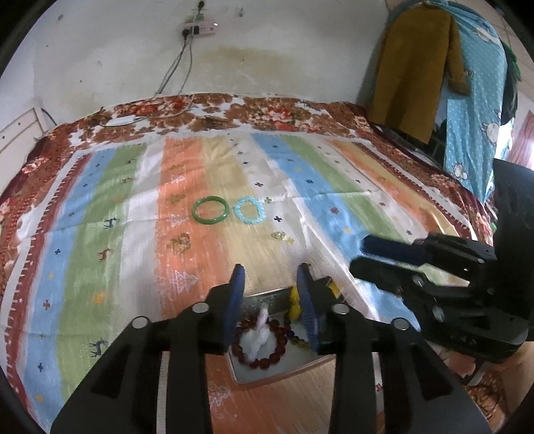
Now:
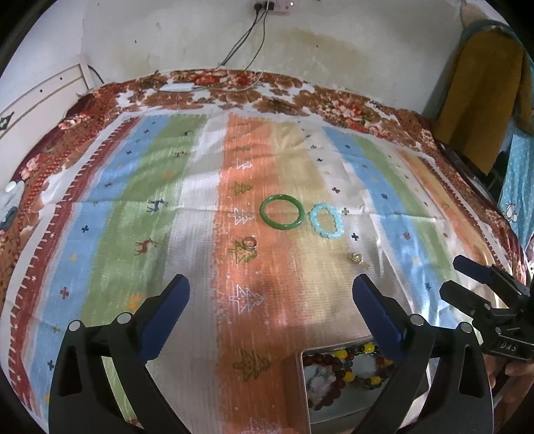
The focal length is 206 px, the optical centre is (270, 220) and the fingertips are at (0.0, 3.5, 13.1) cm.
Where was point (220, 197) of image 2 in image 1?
[159, 207]
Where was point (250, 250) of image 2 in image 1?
[185, 243]
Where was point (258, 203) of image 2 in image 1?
[190, 207]
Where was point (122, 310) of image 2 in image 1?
[91, 306]
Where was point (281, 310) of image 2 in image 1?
[213, 285]
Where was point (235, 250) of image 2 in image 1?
[172, 245]
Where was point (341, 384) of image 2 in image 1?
[283, 339]
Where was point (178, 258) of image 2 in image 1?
[129, 258]
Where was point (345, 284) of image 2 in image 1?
[270, 258]
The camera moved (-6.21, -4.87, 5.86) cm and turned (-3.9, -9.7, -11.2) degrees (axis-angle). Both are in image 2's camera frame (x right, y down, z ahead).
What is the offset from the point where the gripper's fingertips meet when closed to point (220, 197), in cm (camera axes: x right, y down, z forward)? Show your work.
In image 1: (159, 207)
Lens distortion: too large to triangulate
Depth by eye ≈ 34.3 cm
Right of the camera ≈ -8.5 cm
Down from the camera ≈ -4.0 cm
From the fingertips = (right, down, depth) - fingertips = (-8.5, -4.0, 34.3) - (0.0, 3.5, 13.1) = (-8.5, -7.5, 21.2) cm
Between the fingers? no
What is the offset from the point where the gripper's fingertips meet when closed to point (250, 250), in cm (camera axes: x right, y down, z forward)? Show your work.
In image 1: (185, 243)
Lens distortion: small
Without the rotation = (185, 243) rotated by (3.9, 9.7, 11.2) degrees = (222, 215)
Disparity in y = 215 - 250 = -35 px
Pixels from centre = 215 - 220 = -5 px
Depth = (focal length * move down - pixels from centre * move ahead) / disparity = (206 * (-4.87) - (-5) * 5.86) / (-35) = (-1003.22 - (-29.3)) / (-35) = -973.92 / (-35) = 27.8 cm
Right of the camera = (x - centre x) * depth / focal length = (250 - 270) * 27.8 / 206 = -2.7 cm
Down from the camera = (y - centre y) * depth / focal length = (250 - 220) * 27.8 / 206 = 4.0 cm
From the fingertips = (right, down, depth) - fingertips = (-2.7, 4.0, 27.8) - (0.0, 3.5, 13.1) = (-2.7, 0.5, 14.7) cm
Between the fingers? no
